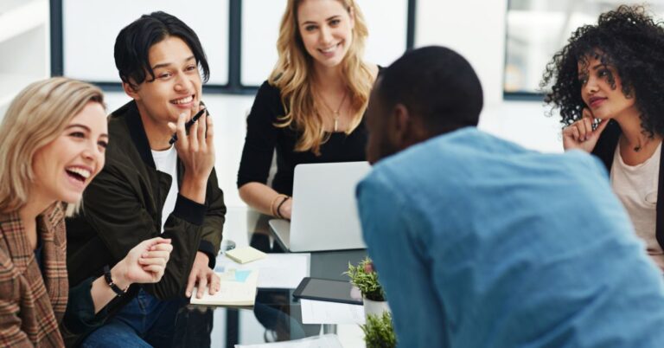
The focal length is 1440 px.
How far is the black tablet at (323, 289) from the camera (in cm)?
301.7
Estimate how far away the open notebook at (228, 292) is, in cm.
302.8
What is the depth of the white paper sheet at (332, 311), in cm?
292.1
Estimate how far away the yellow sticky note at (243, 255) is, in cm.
325.7
